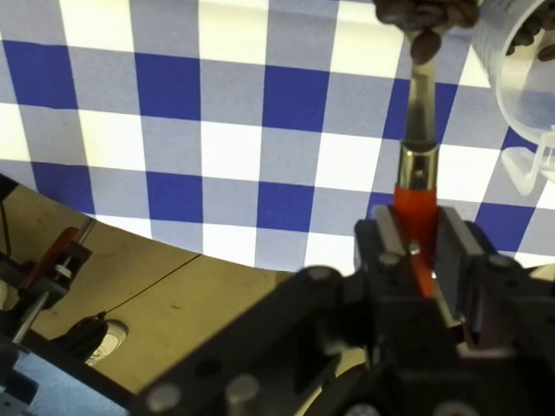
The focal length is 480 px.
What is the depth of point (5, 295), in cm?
143.6
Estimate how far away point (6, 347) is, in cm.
33.0
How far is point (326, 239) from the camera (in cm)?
38.3
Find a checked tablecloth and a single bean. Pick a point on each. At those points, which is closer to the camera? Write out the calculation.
Checked tablecloth: at (101, 46), depth ≈ 29.5 cm
Single bean: at (426, 48), depth ≈ 14.8 cm
Comparison: 14.8 < 29.5
Closer to the camera: single bean
